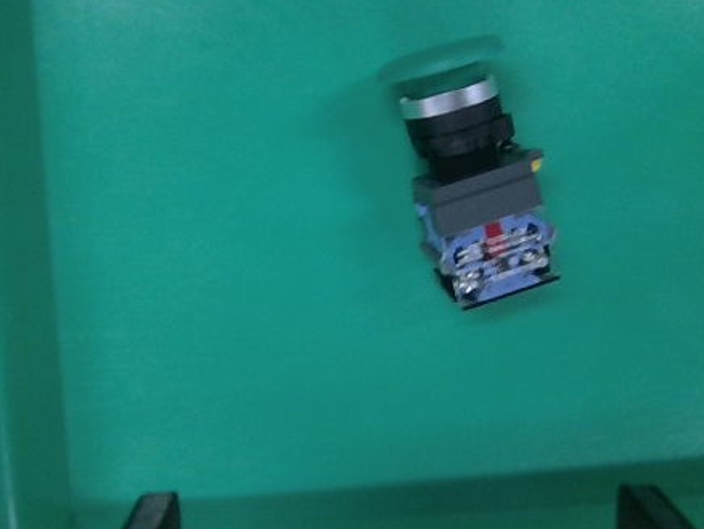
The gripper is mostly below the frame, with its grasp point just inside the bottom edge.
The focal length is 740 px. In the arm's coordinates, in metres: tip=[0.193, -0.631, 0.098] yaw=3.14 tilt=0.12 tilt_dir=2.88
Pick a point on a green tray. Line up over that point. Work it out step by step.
Green tray: at (209, 317)
Going straight down, the gripper lands at: (343, 376)
Gap right in the picture: about -0.044 m
Gap up in the picture: about 0.022 m
Picture right, in the arm's axes = (cos(yaw), sin(yaw)) = (cos(3.14), sin(3.14)) = (-1.000, 0.002)
Picture up, in the arm's axes = (-sin(yaw), cos(yaw)) = (-0.002, -1.000)
Move = gap right * picture right + gap up * picture up = -0.044 * (-1.000, 0.002) + 0.022 * (-0.002, -1.000) = (0.044, -0.022) m
Target = tip + move = (0.193, -0.631) + (0.044, -0.022) = (0.237, -0.653) m
Distance to move = sqrt(0.044^2 + (-0.022)^2) = 0.049 m
Lined up before the move (within 0.02 m)? 0.049 >= 0.02, so no
